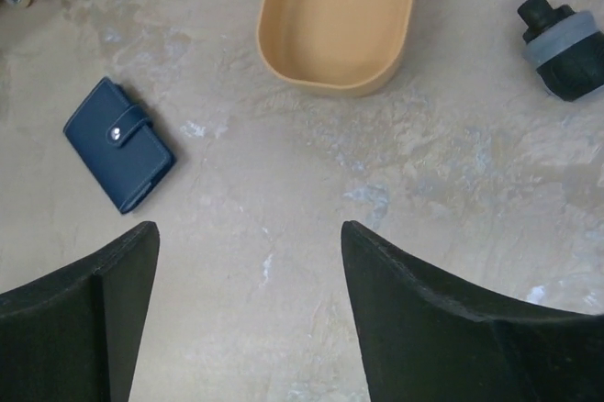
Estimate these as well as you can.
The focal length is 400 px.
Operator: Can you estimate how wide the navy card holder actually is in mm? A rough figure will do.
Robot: 105 millimetres
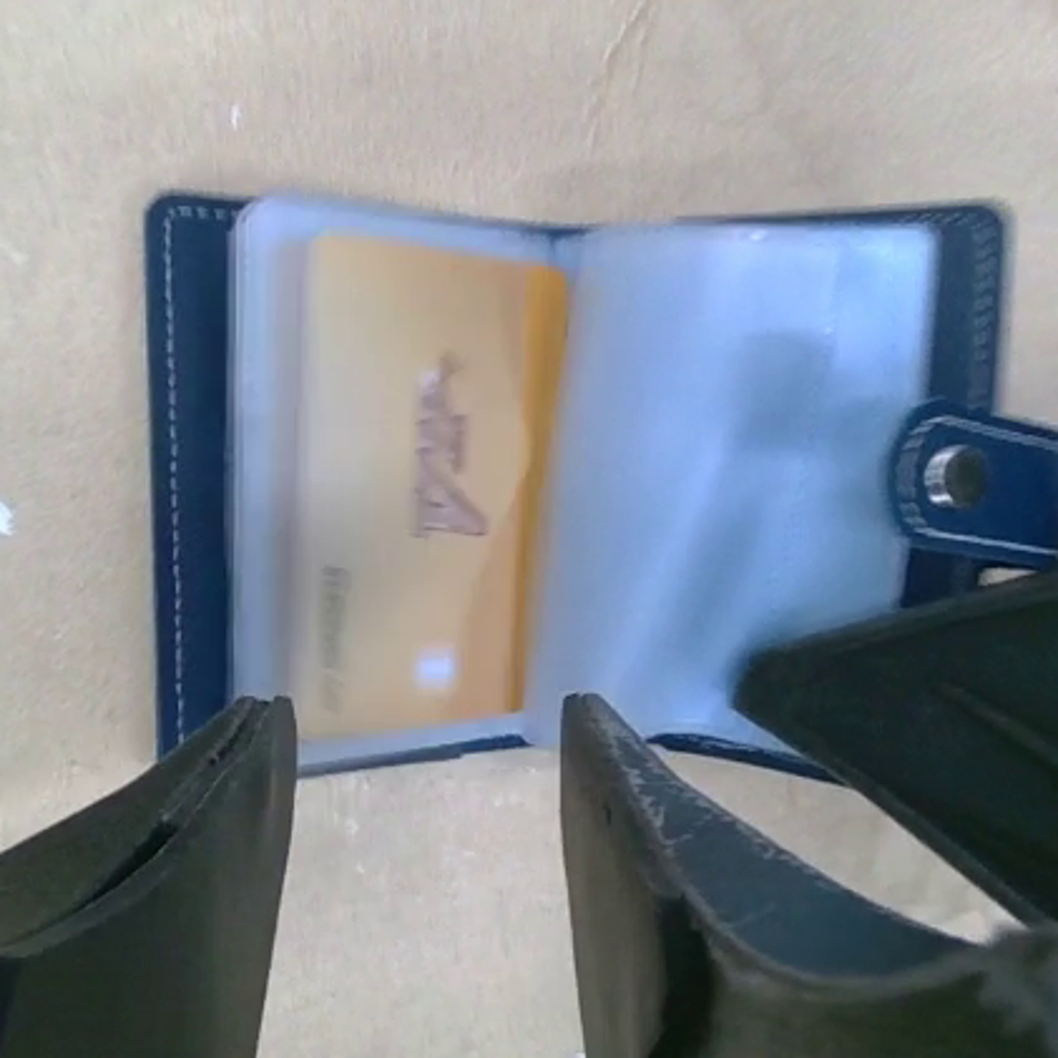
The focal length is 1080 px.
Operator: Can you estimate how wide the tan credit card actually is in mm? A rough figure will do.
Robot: 47 millimetres
